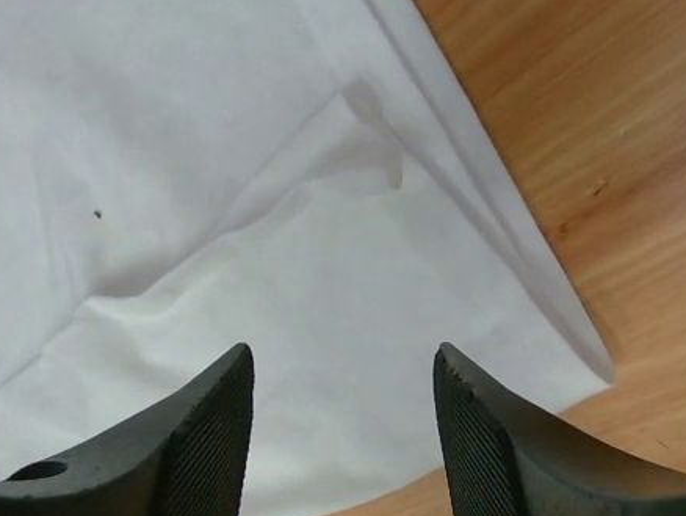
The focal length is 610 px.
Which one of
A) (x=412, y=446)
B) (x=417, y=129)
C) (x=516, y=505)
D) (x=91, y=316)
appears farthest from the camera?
(x=91, y=316)

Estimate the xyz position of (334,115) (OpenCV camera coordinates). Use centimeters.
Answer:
(-0.3, -4.7, 20.4)

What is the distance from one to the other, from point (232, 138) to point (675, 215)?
0.483ft

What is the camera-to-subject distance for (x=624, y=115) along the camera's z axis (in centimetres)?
17.4

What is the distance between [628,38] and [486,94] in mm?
41

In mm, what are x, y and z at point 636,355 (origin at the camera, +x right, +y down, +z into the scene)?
(92, 31, 188)

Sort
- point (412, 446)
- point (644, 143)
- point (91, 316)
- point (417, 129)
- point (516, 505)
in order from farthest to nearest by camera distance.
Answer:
point (91, 316) > point (412, 446) > point (417, 129) > point (644, 143) > point (516, 505)

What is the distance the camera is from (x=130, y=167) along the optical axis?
0.785 feet

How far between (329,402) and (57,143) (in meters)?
0.153

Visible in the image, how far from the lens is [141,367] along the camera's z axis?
0.860 feet

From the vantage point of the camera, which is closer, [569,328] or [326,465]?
[569,328]

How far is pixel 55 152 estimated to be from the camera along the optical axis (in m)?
0.251

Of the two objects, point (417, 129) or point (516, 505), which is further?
point (417, 129)

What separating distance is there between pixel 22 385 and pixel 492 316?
0.753ft

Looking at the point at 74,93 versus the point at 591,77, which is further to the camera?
the point at 74,93

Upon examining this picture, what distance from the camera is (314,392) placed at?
23.2cm

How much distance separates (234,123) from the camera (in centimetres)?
21.9

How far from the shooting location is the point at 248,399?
14.0 cm

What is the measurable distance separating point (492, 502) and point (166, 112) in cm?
18.6

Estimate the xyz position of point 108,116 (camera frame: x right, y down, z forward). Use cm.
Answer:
(-9.1, -5.5, 23.8)

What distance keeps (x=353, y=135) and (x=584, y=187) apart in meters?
0.075

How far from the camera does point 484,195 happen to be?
193 mm

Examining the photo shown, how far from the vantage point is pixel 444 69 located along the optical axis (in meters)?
0.189
